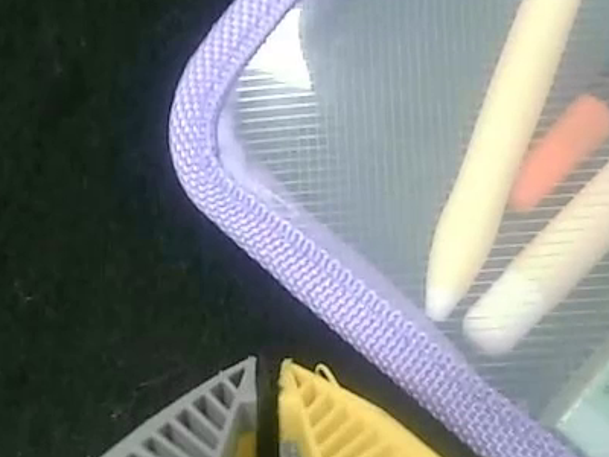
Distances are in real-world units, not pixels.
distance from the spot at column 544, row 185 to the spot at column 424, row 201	2.6 centimeters
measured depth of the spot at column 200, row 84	15.5 centimeters
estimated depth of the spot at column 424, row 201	14.9 centimeters
